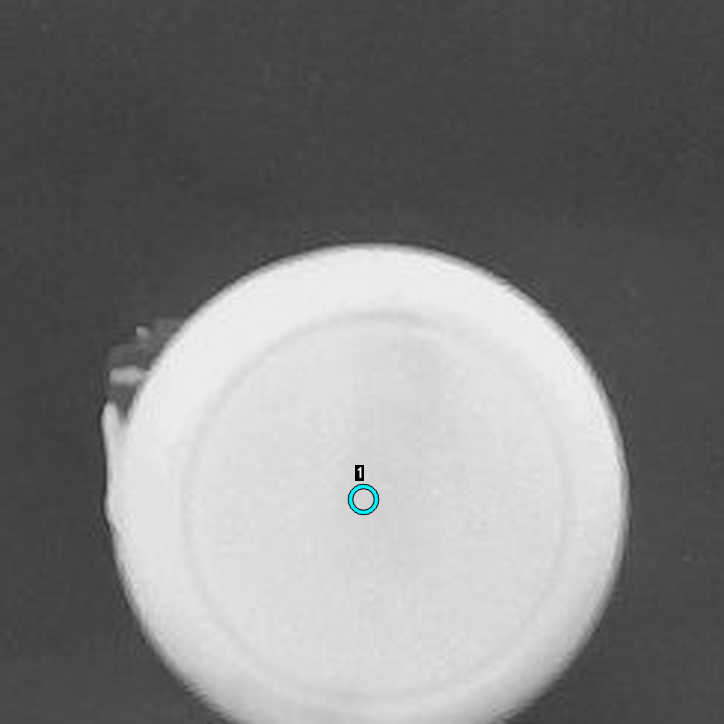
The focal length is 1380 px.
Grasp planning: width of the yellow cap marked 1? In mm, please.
52 millimeters
